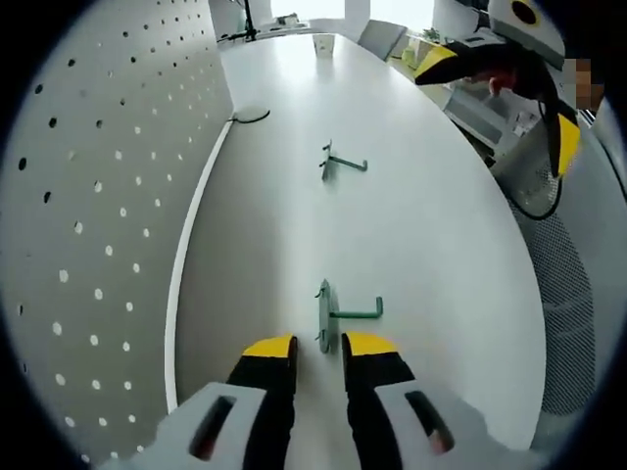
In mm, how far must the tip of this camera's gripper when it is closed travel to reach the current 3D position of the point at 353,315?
27

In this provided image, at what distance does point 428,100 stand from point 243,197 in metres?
0.386

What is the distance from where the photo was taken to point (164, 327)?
112 mm

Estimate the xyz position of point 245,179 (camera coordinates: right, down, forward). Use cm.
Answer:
(-7.0, -5.9, 19.1)

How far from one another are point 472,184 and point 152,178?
1.012ft

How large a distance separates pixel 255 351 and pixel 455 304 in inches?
5.56

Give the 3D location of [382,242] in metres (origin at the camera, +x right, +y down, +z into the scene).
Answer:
(0.050, 0.002, 0.154)

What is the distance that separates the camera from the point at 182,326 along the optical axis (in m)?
0.125

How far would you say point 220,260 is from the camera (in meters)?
0.151

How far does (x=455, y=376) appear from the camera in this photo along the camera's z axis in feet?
0.330

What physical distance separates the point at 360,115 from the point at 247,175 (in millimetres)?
177

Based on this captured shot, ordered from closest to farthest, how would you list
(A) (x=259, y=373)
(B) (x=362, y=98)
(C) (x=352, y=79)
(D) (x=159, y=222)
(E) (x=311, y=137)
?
1. (A) (x=259, y=373)
2. (D) (x=159, y=222)
3. (E) (x=311, y=137)
4. (B) (x=362, y=98)
5. (C) (x=352, y=79)

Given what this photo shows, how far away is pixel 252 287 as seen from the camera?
14.0 cm

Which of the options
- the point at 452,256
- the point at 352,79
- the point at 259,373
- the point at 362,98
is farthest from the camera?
the point at 352,79

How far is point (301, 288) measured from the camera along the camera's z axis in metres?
0.139

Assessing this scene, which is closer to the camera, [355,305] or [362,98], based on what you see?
[355,305]

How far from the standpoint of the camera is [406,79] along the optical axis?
351mm

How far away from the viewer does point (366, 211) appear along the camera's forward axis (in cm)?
16.8

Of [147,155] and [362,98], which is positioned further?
[362,98]

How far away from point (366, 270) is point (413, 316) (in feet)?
0.158

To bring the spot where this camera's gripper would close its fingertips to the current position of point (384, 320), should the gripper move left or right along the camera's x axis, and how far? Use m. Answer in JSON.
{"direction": "right", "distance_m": 0.048}

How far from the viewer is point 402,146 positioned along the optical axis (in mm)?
211

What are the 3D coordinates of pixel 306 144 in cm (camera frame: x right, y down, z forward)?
(-1.2, -10.5, 21.3)

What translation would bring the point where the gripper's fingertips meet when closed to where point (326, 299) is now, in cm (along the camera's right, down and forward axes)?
(0.9, -1.2, 0.7)

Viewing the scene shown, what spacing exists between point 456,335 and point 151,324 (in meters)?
0.217

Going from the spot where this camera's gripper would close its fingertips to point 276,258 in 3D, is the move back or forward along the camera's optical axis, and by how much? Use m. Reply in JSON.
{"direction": "forward", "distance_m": 0.026}
